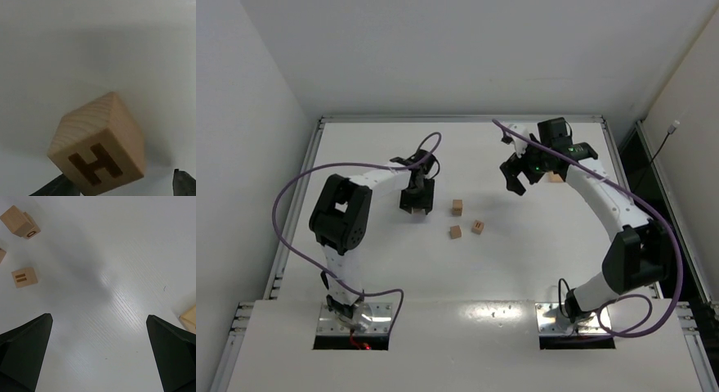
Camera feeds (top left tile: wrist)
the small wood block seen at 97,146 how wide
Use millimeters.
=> 42 mm wide.
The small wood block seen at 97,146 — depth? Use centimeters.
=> It's 11 cm away.
